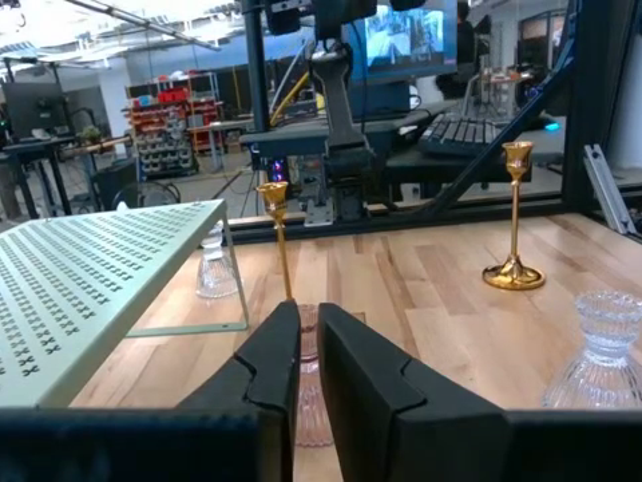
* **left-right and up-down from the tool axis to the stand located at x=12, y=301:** 0.155 m to the left, 0.058 m down.
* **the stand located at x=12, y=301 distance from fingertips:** 0.204 m.
